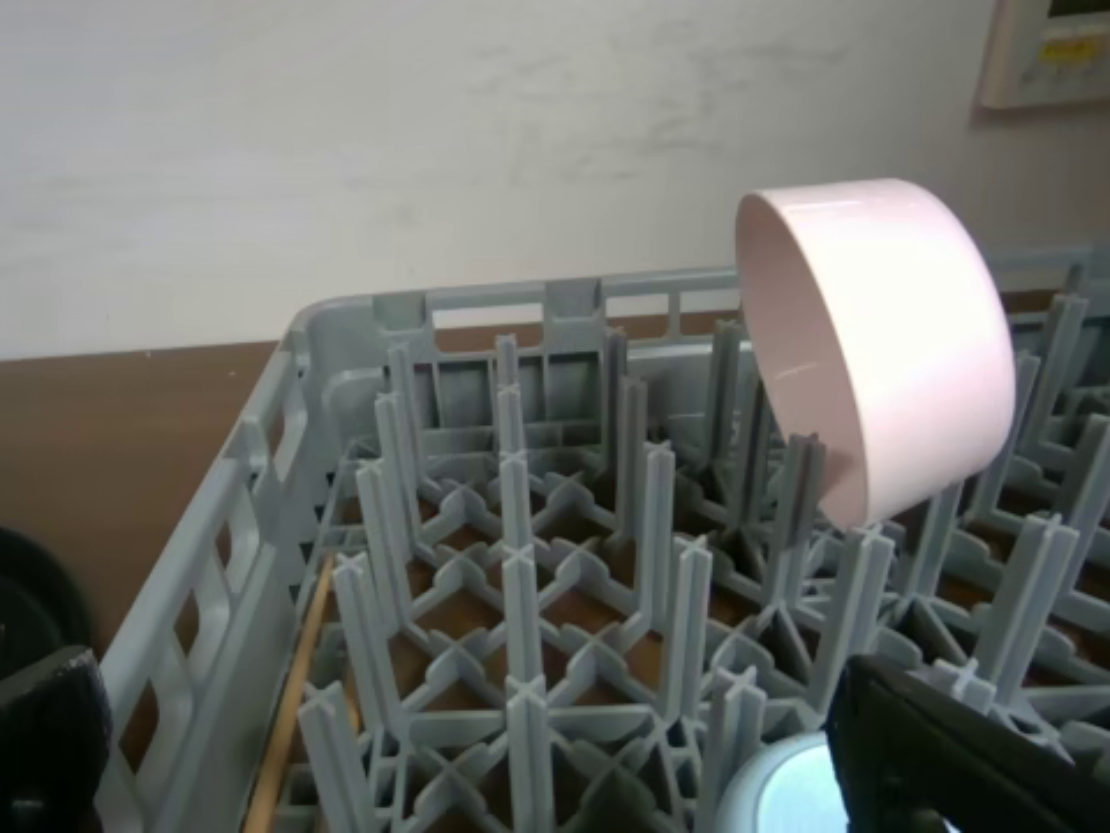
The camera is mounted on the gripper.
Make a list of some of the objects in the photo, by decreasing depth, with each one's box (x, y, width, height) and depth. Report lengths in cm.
1. wooden chopstick: [243, 553, 90, 280], 26.5 cm
2. pink cup: [735, 180, 280, 348], 20.6 cm

